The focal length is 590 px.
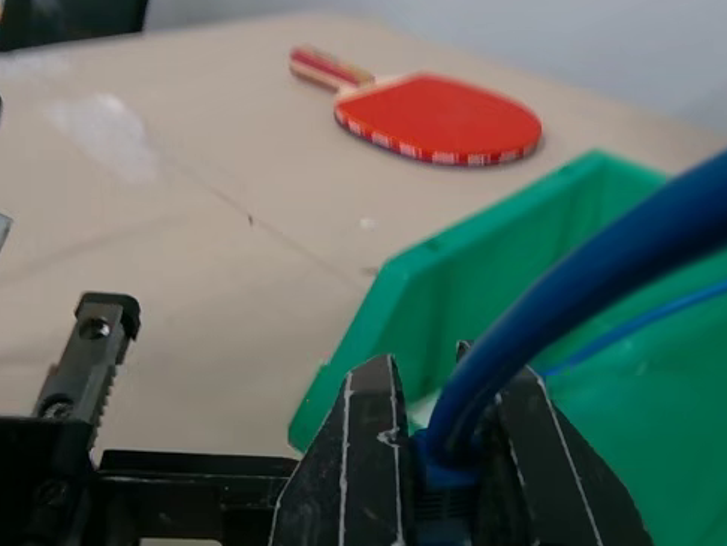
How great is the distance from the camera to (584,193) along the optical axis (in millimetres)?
237

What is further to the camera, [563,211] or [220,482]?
[563,211]

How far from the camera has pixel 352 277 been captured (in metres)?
0.310

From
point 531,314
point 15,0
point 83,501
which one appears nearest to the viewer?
point 531,314

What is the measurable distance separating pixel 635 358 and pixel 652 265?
215 mm

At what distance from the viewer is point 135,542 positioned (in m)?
0.131

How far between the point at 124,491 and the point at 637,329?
197 mm

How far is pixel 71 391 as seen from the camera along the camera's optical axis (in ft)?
0.398

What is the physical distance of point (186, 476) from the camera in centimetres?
12.7

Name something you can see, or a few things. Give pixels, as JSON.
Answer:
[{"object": "blue cable", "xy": [648, 222]}]

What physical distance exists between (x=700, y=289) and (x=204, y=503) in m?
0.197

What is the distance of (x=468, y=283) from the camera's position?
203mm

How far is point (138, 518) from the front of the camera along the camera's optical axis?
0.420 ft

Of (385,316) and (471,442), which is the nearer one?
(471,442)

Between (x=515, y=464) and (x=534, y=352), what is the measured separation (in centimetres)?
1.5

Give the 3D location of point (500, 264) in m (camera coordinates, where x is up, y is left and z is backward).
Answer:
(0.003, -0.049, -0.213)

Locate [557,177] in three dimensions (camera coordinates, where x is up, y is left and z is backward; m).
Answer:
(0.038, -0.076, -0.234)

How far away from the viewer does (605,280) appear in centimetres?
5.1
